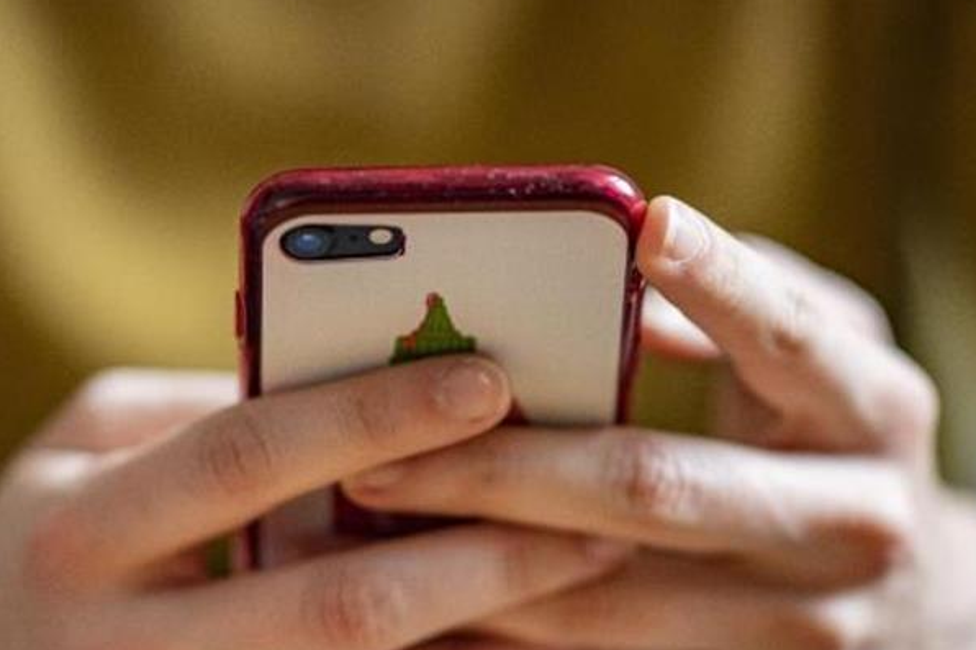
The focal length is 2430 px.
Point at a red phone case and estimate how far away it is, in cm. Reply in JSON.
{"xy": [428, 198], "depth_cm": 41.8}
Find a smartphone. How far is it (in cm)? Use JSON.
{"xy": [434, 298], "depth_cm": 43.2}
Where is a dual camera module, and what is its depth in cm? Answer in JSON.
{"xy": [343, 243], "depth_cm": 42.5}
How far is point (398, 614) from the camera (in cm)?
46.1
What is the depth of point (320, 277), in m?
0.429
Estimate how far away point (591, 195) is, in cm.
41.8
